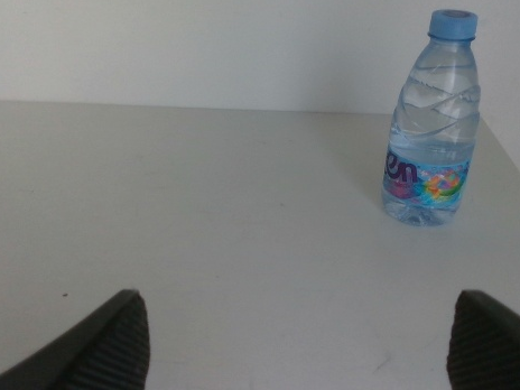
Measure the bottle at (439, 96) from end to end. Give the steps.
True size ≈ 16.8 cm
Edge pixels: (415, 224), (456, 10)
Apparent size = √((456 - 415)² + (224 - 10)²) = 218 px
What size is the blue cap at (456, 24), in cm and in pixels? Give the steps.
True size ≈ 3.0 cm
Edge pixels: (430, 22), (475, 27)
Apparent size = √((475 - 430)² + (27 - 22)²) = 45 px
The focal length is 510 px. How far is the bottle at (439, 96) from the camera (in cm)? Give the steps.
Distance = focal length · true size / apparent size = 510 · 16.8 / 218 = 39.3 cm
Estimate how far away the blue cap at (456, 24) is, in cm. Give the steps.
Distance = focal length · true size / apparent size = 510 · 3.0 / 45 = 34.0 cm
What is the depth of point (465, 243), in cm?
41.5
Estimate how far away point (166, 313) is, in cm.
34.3
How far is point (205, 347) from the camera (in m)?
0.32
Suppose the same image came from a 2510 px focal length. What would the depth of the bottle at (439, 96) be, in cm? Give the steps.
Distance = focal length · true size / apparent size = 2510 · 16.8 / 218 = 193.4 cm
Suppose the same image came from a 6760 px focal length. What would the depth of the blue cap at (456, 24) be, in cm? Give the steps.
Distance = focal length · true size / apparent size = 6760 · 3.0 / 45 = 450.7 cm
